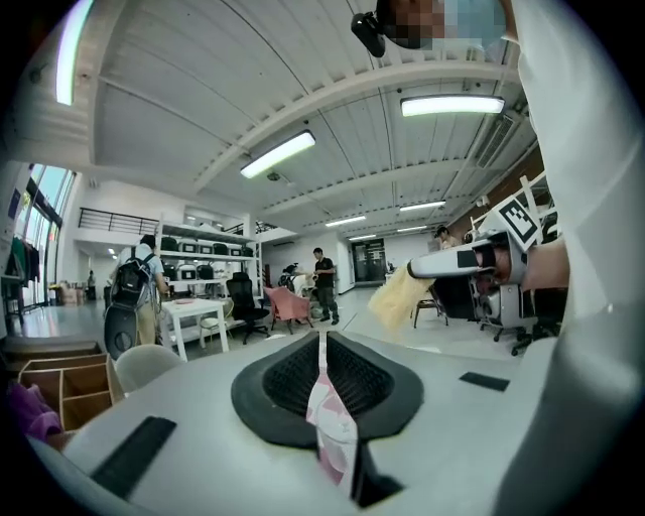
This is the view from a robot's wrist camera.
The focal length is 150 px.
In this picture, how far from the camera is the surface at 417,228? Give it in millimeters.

5207 millimeters.

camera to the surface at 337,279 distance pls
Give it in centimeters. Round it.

537 centimeters.

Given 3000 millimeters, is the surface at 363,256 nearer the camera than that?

No.

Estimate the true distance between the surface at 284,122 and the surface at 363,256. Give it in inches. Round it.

198 inches.

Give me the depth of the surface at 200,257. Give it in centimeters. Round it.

208 centimeters.

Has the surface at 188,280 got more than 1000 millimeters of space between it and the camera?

Yes.

